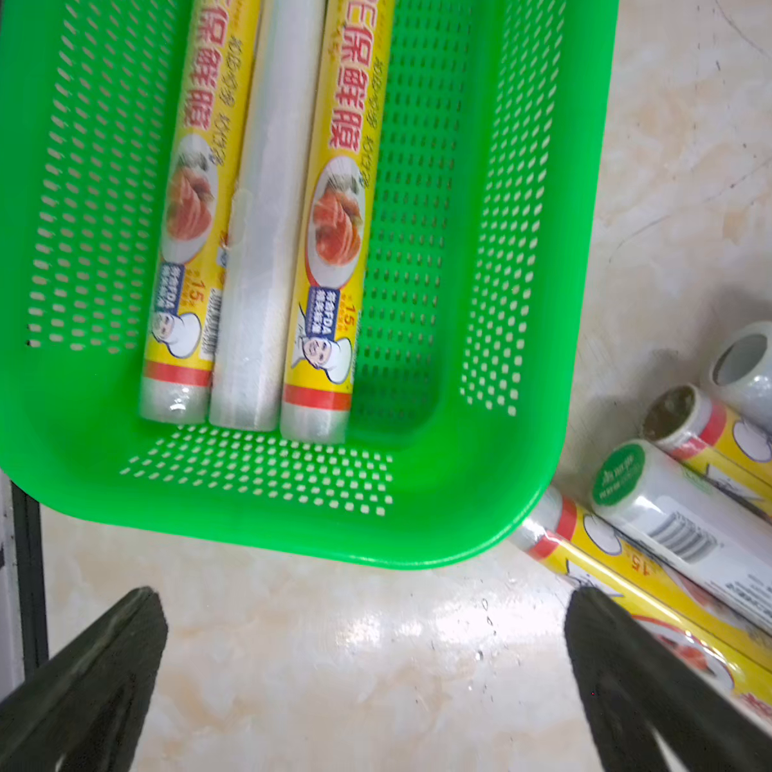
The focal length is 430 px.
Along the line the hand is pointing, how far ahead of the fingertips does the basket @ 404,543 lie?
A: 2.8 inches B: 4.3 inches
A
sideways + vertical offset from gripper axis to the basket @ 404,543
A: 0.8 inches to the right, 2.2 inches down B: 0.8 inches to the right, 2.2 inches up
A
